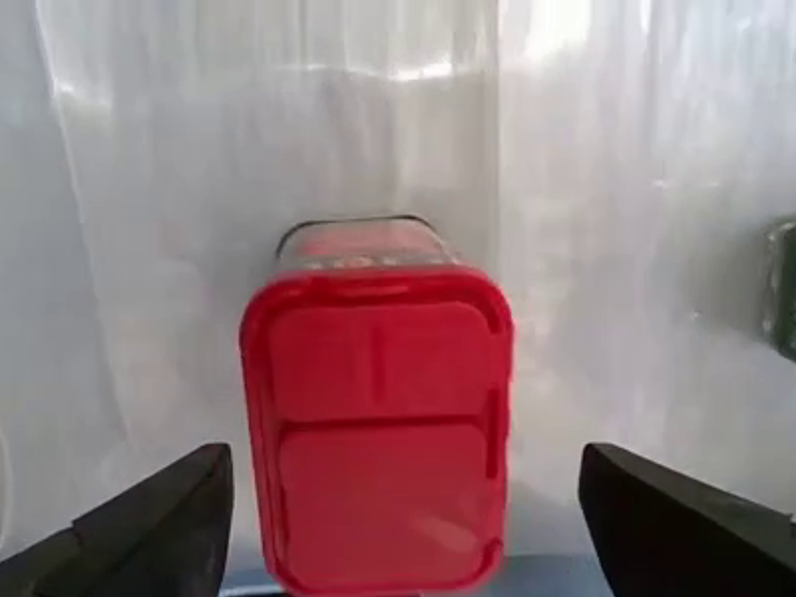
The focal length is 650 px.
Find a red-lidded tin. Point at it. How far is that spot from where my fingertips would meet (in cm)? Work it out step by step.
Where the fingertips would meet: pixel (408, 472), depth ≈ 10.9 cm
Red-lidded tin: pixel (377, 321), depth ≈ 10.6 cm
Forward = object depth - fingertip depth = 10.6 - 10.9 = -0.3 cm
Right of the fingertips ≈ -0.5 cm
Down from the fingertips ≈ -2.5 cm
Straight-line distance = sqrt(forward^2 + right^2 + down^2) = sqrt((-0.3)^2 + (-0.5)^2 + (-2.5)^2) = 2.6 cm
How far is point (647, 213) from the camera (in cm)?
18.5
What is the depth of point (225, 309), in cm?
19.3
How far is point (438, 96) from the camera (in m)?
0.175
